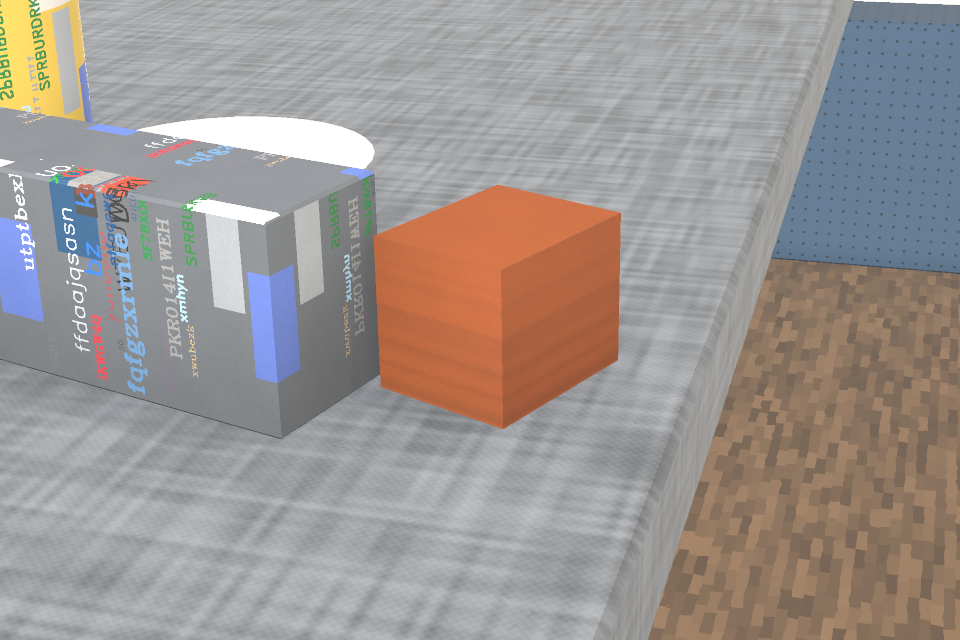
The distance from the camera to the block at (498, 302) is 30.8cm.
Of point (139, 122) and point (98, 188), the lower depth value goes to point (98, 188).
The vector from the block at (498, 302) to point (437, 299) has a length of 1.6cm.
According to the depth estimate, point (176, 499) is 29.4cm from the camera.
